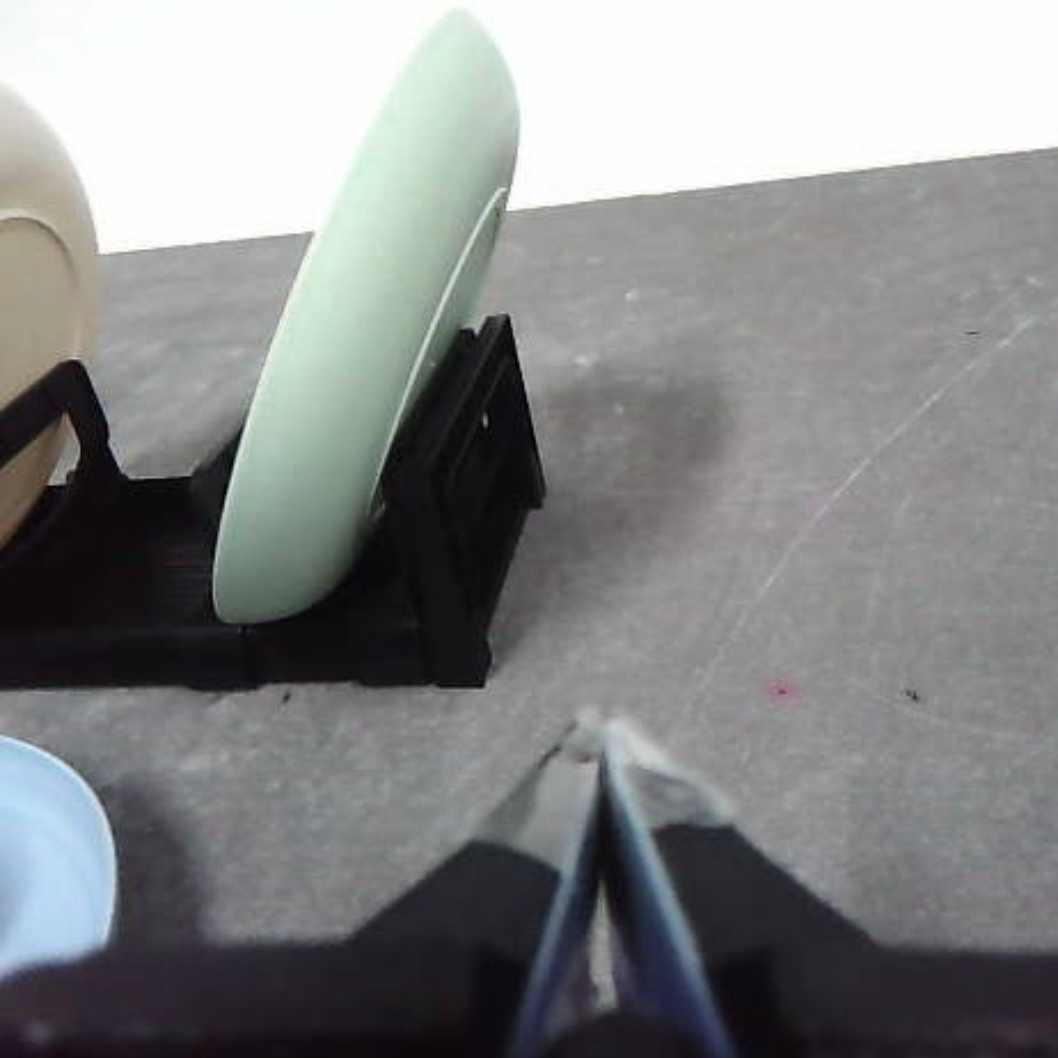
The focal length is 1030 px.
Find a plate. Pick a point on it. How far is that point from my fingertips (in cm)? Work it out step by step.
Where the fingertips would meet: at (603, 745), depth ~ 13.4 cm
Plate: at (390, 275), depth ~ 24.4 cm
Ahead = object depth - fingertip depth = 24.4 - 13.4 = 11.0 cm
Right of the fingertips ~ -5.0 cm
Down from the fingertips ~ -9.0 cm
Distance = sqrt(ahead**2 + right**2 + down**2) = sqrt(11.0**2 + (-5.0)**2 + (-9.0)**2) = 15.1 cm
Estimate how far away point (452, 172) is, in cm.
25.6
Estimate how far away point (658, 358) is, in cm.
50.7
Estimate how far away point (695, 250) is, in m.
0.622
